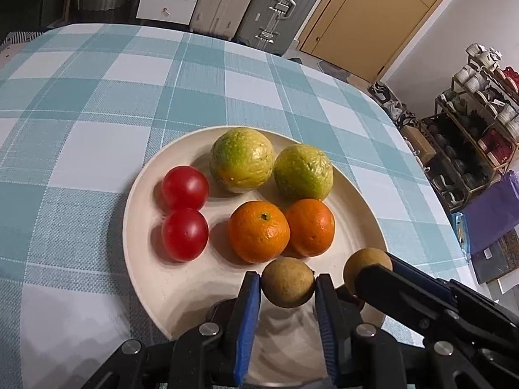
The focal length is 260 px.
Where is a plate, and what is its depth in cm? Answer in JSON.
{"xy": [176, 294], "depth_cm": 13.7}
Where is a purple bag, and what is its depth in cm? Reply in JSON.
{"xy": [509, 201], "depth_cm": 100.0}
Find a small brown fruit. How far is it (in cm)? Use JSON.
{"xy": [363, 258], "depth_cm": 12.6}
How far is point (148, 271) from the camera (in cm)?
12.8
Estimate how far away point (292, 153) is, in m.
0.193
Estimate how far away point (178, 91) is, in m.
0.244
